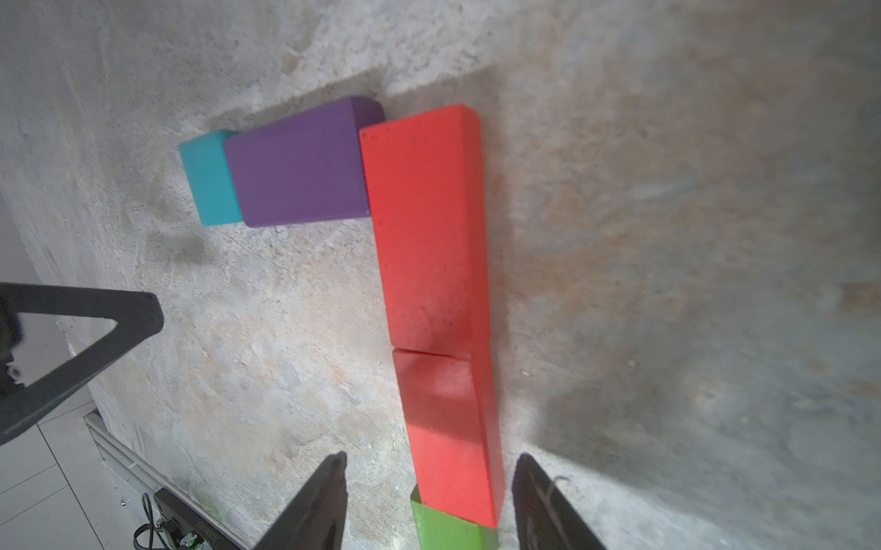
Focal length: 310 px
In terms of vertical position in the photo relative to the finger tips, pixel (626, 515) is further down.
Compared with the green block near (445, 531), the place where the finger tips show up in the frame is higher.
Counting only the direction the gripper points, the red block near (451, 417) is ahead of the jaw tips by 0.8 centimetres.
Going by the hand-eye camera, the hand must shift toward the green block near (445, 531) down.
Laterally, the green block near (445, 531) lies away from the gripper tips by 0.6 centimetres to the right.
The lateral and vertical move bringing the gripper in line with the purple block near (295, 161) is 4.3 centimetres to the left and 7.8 centimetres up.
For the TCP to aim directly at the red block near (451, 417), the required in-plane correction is 0.7 centimetres to the right and 1.0 centimetres up.
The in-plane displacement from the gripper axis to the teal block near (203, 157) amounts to 8.7 centimetres to the left and 7.7 centimetres up.
